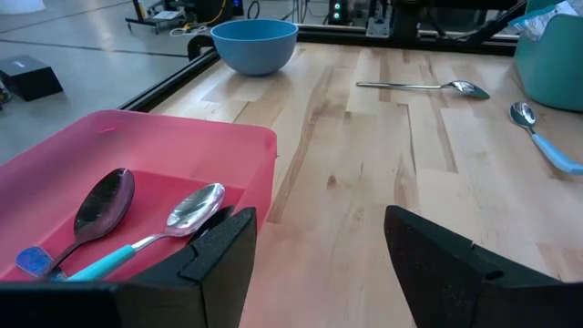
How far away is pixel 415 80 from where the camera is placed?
50.6 cm

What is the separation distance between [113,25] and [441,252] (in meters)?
4.830

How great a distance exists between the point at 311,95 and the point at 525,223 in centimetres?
31.6

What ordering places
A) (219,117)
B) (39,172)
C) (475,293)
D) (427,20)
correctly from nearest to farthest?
(475,293), (39,172), (219,117), (427,20)

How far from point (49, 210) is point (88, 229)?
5.5 centimetres

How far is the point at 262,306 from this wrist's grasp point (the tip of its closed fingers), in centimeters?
11.3

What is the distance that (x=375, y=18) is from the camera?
70.9 centimetres

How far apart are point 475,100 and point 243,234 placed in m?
0.478

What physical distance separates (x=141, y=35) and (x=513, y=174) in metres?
4.104

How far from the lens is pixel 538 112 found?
0.413 meters

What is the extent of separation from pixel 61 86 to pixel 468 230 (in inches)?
120.13

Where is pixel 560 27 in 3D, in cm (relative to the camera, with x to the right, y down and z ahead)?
(34.3, -17.9, 37.7)

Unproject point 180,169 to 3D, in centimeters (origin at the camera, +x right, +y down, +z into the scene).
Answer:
(-11.5, 0.2, 29.9)

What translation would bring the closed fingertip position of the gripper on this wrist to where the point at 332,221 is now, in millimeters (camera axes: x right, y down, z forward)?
(24, 29, 146)

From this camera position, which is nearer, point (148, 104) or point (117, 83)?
point (148, 104)

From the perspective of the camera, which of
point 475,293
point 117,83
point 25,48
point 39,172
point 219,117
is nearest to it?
point 475,293

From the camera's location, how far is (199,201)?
24.7 centimetres

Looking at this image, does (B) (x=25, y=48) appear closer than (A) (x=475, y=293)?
No

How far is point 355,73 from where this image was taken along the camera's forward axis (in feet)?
1.754

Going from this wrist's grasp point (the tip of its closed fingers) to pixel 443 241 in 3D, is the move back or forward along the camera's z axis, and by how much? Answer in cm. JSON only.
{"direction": "back", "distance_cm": 3.4}

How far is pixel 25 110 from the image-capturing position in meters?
2.141

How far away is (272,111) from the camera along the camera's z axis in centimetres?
42.1

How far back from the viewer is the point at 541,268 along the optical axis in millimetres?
216

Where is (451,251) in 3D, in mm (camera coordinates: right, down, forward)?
(38, 20, 70)

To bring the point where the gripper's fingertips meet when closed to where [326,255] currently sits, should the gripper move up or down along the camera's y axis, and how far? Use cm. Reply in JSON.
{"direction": "down", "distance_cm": 5.0}

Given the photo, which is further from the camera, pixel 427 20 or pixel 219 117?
pixel 427 20

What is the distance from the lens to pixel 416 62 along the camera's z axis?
1.909ft
